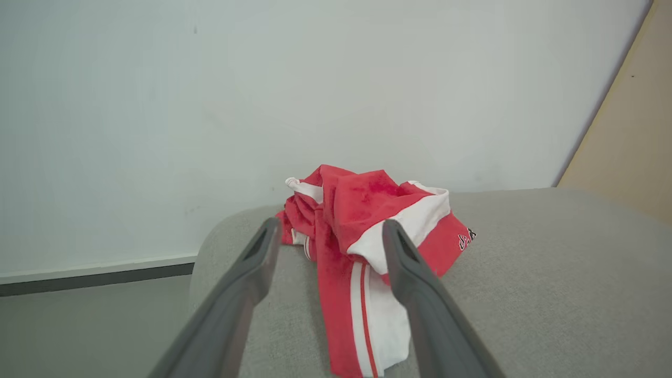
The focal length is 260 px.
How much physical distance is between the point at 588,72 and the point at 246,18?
1.130 meters

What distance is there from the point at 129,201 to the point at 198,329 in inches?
26.83

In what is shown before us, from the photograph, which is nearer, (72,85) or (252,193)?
(72,85)

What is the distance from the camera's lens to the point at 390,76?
632 millimetres

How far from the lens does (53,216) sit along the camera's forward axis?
0.538 m

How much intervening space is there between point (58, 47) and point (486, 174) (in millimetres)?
1177

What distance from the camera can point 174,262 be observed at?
0.685 metres

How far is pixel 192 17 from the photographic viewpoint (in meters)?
0.455

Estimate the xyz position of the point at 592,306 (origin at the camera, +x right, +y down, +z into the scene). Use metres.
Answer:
(0.303, 0.115, 0.279)

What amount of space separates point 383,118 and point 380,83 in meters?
0.088

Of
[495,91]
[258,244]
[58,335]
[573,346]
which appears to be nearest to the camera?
[258,244]

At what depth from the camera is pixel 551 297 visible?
0.285 metres

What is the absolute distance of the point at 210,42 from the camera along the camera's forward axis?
1.585 feet

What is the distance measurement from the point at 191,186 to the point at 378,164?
1.637 ft

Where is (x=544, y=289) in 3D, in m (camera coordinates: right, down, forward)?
(0.253, 0.097, 0.295)

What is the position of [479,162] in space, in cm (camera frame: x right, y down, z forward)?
(51.1, -16.3, 88.7)

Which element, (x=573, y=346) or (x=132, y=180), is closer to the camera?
(x=573, y=346)

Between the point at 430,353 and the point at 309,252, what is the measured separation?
0.242 meters

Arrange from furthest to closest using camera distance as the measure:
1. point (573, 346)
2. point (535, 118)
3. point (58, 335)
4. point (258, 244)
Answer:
point (535, 118)
point (58, 335)
point (573, 346)
point (258, 244)

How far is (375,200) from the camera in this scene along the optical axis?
0.274m

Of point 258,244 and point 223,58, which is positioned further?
point 223,58

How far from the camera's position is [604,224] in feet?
1.450

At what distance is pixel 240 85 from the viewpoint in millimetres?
539
